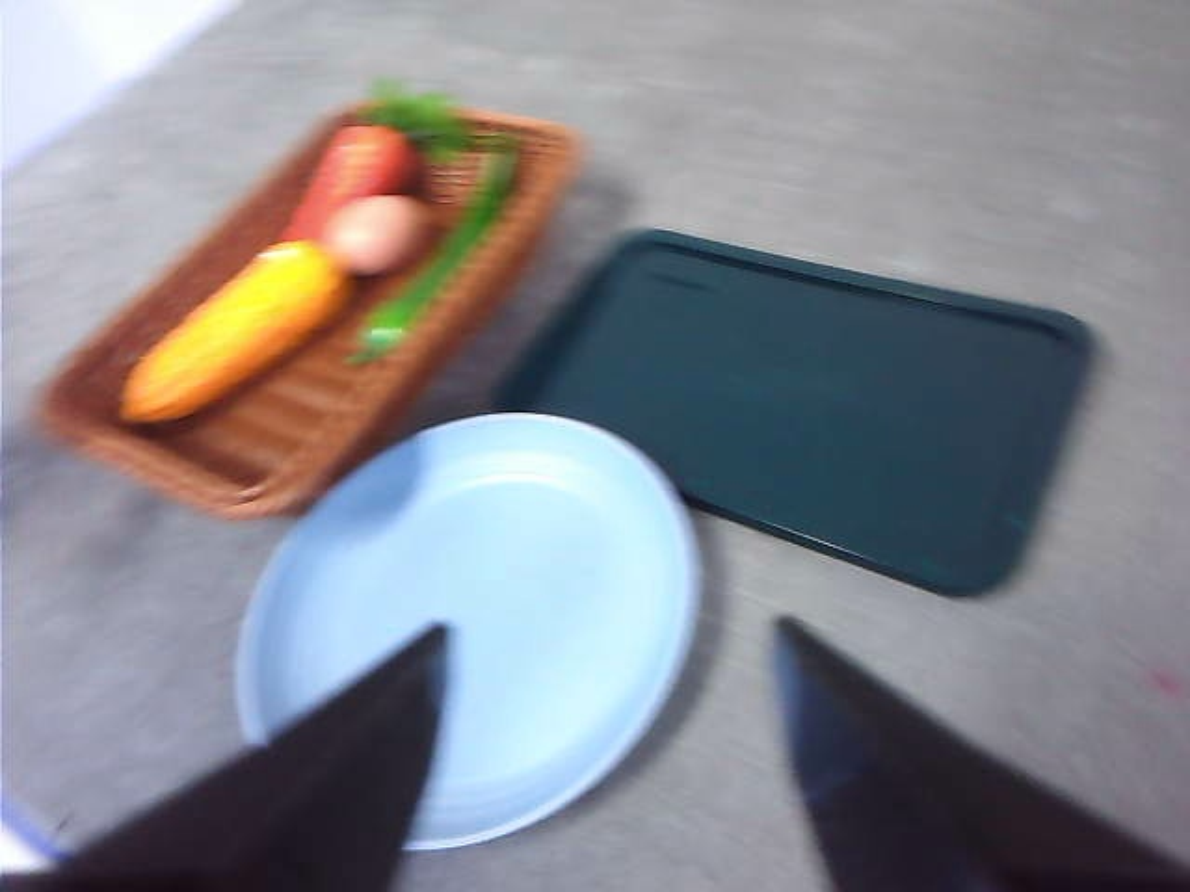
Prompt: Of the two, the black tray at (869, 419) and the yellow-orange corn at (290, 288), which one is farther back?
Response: The yellow-orange corn

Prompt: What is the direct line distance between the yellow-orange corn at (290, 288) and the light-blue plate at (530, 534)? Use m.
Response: 0.206 m

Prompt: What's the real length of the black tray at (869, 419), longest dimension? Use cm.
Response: 25.5 cm

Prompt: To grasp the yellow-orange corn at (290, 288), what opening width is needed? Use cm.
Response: 4.8 cm

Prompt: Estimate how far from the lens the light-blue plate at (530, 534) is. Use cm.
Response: 39.7 cm

